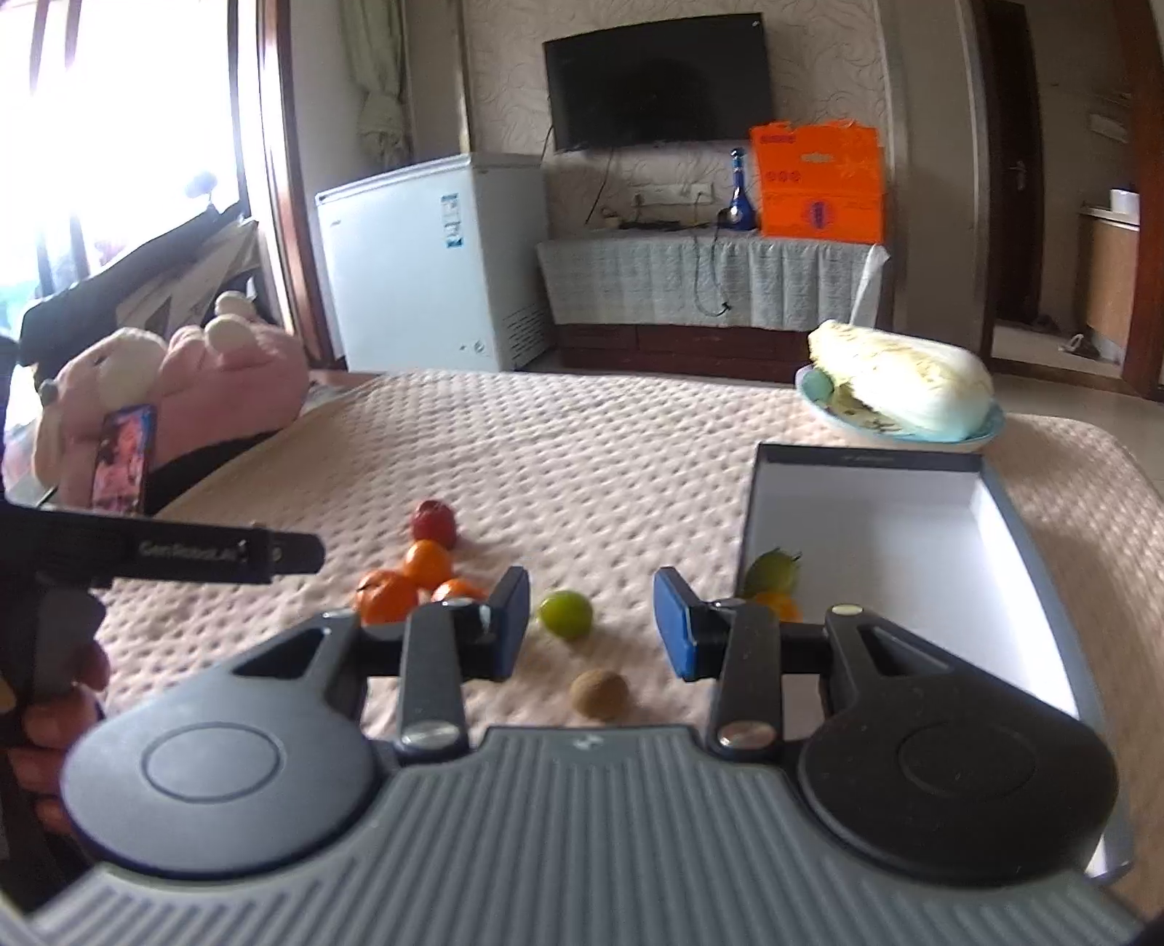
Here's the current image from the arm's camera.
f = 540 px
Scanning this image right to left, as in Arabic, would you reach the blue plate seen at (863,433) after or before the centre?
Before

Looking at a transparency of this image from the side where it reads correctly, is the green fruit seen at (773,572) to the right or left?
Right

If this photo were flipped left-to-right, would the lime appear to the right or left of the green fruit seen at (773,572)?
Right

